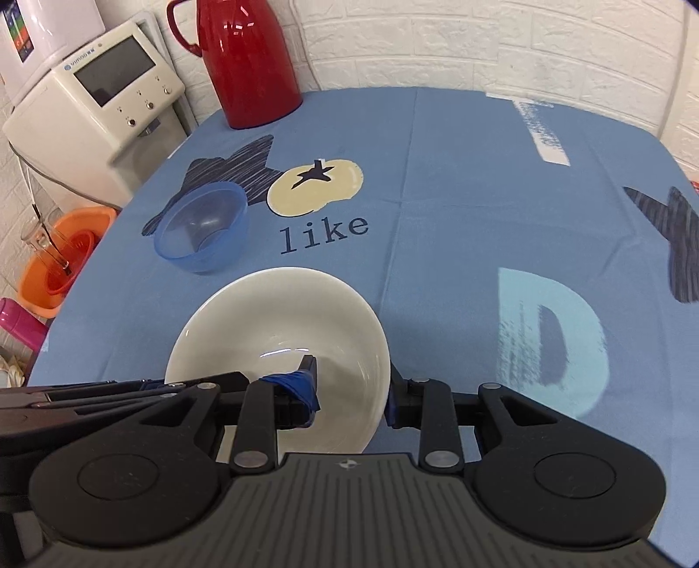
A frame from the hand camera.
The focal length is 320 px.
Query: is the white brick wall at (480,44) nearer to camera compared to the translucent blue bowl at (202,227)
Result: No
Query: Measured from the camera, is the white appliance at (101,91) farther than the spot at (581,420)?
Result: Yes
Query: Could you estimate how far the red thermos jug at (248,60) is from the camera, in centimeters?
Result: 38.9
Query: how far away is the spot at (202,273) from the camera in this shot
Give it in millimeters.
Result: 298
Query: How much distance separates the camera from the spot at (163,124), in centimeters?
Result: 55.5
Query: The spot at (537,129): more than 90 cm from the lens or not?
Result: No
